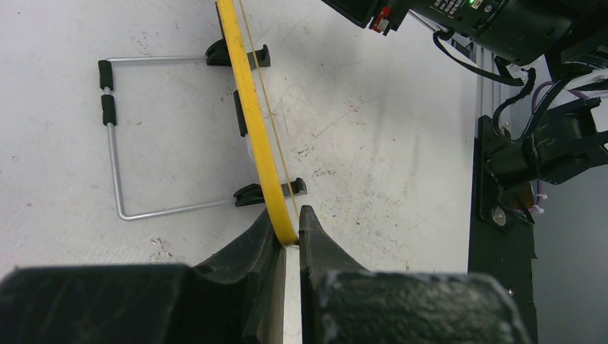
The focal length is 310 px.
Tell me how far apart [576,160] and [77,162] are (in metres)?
0.536

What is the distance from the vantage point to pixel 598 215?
589 mm

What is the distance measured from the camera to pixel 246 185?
0.312m

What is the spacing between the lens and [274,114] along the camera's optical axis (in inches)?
13.88

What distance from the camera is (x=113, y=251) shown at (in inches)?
9.68

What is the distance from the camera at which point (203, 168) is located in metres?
0.298

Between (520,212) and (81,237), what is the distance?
1.896 ft

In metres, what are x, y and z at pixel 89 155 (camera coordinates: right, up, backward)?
(-0.180, 0.017, -0.260)

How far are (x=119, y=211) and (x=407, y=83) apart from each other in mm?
419

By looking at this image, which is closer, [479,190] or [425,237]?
[425,237]

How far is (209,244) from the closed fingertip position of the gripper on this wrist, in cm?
15.7

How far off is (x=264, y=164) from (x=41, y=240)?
23.1cm

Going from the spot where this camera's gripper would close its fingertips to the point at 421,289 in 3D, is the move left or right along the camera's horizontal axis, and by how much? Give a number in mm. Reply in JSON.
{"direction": "right", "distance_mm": 18}

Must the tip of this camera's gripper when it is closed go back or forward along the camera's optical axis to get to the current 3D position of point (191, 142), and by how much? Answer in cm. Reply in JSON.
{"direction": "forward", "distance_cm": 15.1}

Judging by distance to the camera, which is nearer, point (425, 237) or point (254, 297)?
point (254, 297)

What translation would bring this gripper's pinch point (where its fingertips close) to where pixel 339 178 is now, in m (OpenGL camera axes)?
(0.048, 0.014, -0.214)

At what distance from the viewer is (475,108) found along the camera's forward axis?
1.761 ft

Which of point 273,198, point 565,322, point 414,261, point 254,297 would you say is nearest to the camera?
point 254,297

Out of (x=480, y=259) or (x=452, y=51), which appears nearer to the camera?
(x=480, y=259)

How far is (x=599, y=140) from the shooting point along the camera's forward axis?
0.353m

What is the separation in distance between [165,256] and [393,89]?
1.218 ft

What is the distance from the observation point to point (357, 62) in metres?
0.440

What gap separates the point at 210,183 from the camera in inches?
11.66

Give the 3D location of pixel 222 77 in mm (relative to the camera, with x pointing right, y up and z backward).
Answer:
(-87, 108, -338)

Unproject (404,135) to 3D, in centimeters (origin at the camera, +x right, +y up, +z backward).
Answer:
(14.3, 5.6, -43.4)

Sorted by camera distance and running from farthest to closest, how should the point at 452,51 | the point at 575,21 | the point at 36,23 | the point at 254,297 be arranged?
the point at 452,51
the point at 36,23
the point at 575,21
the point at 254,297

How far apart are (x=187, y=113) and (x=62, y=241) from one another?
151 millimetres
